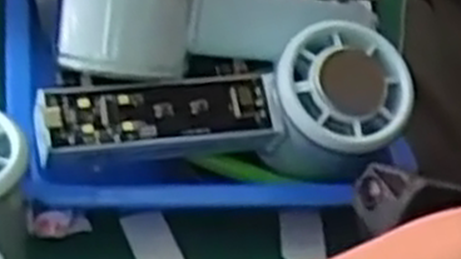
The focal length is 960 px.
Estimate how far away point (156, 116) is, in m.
0.381
